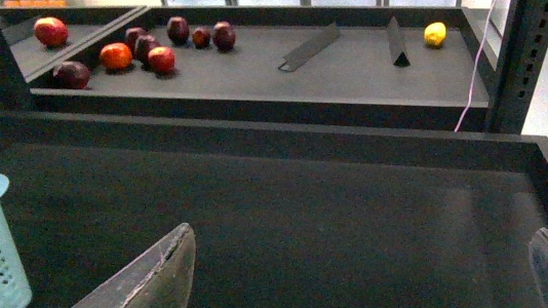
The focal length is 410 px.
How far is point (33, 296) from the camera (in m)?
0.545
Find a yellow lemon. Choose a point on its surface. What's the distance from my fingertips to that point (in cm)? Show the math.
Where the fingertips would meet: pixel (360, 241), depth ≈ 10.0 cm
Yellow lemon: pixel (436, 35), depth ≈ 125.7 cm
Forward = object depth - fingertip depth = 125.7 - 10.0 = 115.7 cm
Right of the fingertips ≈ 32.5 cm
Down from the fingertips ≈ -37.5 cm
Straight-line distance = √(forward² + right² + down²) = √(115.7² + 32.5² + (-37.5)²) = 125.9 cm
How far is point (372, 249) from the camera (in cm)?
62.4
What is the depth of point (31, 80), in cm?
103.3
